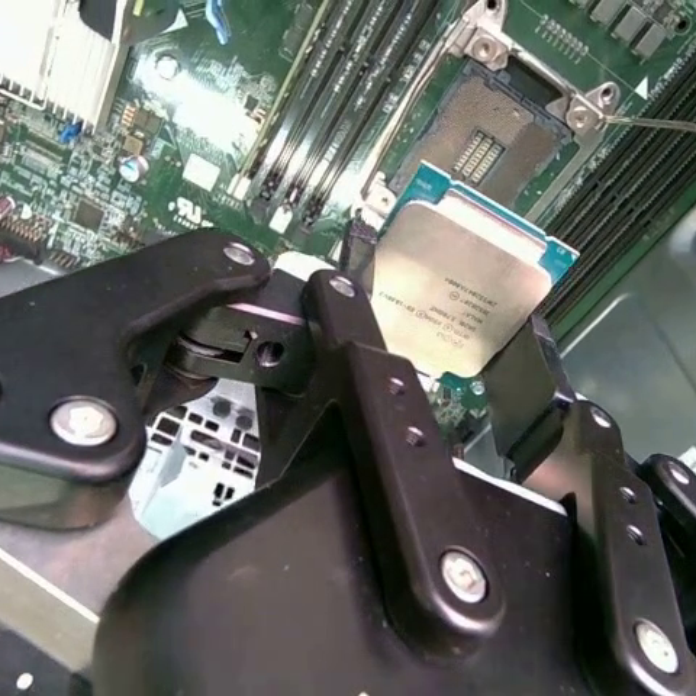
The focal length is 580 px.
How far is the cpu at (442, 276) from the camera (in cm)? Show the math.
Actual size ≈ 4.4 cm
Opposite edges: (378, 237), (521, 325)
Size in the image = sqrt((521 - 378)^2 + (325 - 237)^2) = 168 px
Depth = focal length * actual size / size in the image = 580 * 4.4 / 168 = 15.2 cm
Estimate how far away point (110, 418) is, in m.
0.064
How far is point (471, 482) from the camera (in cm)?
8.8
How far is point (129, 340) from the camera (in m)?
0.076
